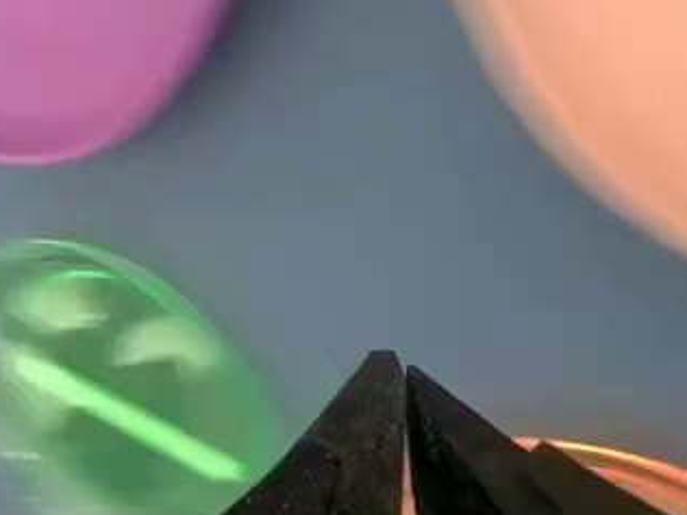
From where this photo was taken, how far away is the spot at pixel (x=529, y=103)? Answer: I'd say 16.7 cm.
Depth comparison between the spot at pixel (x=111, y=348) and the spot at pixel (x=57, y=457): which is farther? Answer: I'd go with the spot at pixel (x=57, y=457).
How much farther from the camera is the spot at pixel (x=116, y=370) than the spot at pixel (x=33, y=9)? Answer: It's 5.9 cm deeper.
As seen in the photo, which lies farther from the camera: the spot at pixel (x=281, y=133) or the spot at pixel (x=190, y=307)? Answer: The spot at pixel (x=190, y=307) is more distant.
